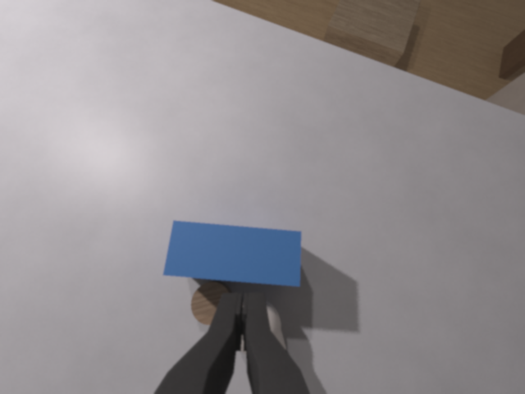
- What horizontal-and-vertical displacement aligns the gripper with the block located at x=234, y=254? Report lengths in cm. Roughly is fine.
= 1 left and 0 up
- After a 10 cm push forward along its pointing axis, is the end effector still shy of the cylinder located at x=207, y=300? (Y/N)
= N.
- Determine how far the end effector tips are from the point at x=143, y=162. Report lengths in cm. Roughly is fine. Just the number.
= 21
- Is the point at x=142, y=222 positioned less than 10 cm from the arm's fingertips? (Y/N)
= N.
- You're trying to reach the cylinder located at x=207, y=300. Move left or right?
= left
- Is the point at x=392, y=267 within a radius of 10 cm around the gripper fingertips? (Y/N)
= N.
- What's the remaining forward stroke to the block located at x=234, y=254? Report lengths in cm. Roughly is fine. Just the number.
= 6
